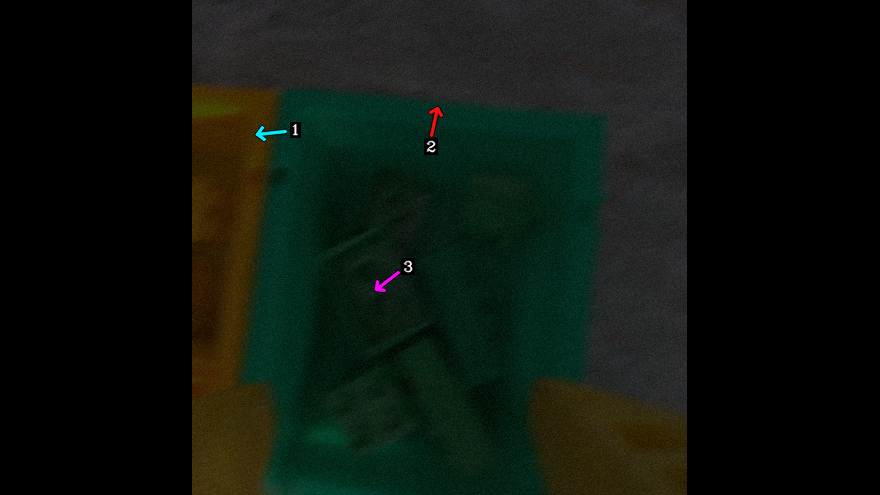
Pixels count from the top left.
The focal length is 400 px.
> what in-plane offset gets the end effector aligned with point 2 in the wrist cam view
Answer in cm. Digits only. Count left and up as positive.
-1, 6
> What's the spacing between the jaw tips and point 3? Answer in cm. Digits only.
9
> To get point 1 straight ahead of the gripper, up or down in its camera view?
up
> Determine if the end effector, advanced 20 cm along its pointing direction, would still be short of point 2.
no
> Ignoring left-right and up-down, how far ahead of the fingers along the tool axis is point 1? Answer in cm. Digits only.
9
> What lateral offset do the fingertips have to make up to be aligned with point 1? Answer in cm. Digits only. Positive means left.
5
